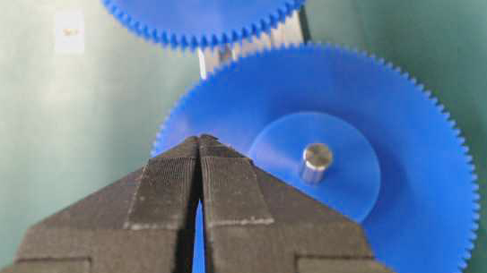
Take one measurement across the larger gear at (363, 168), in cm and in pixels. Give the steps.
Real size: about 14.5 cm
Opposite edges: (212, 72), (474, 239)
Size in the image = sqrt((474 - 212)^2 + (239 - 72)^2) = 311 px
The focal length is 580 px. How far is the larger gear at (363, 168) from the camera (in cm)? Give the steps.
Distance = focal length * real size / size in the image = 580 * 14.5 / 311 = 27.0 cm
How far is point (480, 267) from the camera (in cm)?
30.2
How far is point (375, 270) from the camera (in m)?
0.079
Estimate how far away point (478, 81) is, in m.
0.349
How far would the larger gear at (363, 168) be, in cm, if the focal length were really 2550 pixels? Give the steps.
Distance = focal length * real size / size in the image = 2550 * 14.5 / 311 = 118.9 cm
